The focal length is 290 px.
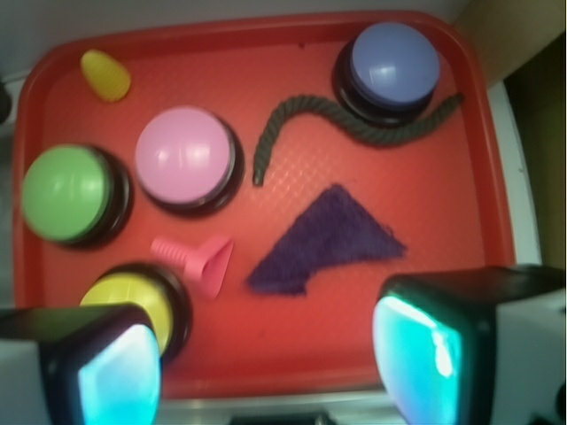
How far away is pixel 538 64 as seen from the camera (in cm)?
23.3

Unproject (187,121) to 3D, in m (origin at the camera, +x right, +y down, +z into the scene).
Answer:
(-0.061, -0.070, 0.215)

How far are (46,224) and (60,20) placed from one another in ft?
0.558

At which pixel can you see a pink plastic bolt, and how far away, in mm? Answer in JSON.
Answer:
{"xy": [197, 260], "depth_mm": 197}

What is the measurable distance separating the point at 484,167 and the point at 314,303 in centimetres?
18.5

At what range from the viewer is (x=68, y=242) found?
0.722 ft

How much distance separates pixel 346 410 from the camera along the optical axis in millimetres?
221

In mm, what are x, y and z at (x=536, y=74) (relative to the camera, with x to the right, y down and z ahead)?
(246, -131, 237)

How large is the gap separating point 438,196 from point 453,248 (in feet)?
0.150

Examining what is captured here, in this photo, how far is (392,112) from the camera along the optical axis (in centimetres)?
23.1

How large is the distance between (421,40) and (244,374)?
302 mm

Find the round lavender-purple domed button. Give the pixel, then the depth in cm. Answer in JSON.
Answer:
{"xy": [394, 61], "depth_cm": 21.9}

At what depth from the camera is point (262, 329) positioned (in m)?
0.230

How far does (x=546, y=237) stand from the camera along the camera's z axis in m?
0.242

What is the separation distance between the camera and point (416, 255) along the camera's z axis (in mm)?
239

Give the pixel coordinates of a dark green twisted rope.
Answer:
(351,125)

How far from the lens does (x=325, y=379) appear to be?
22.0cm
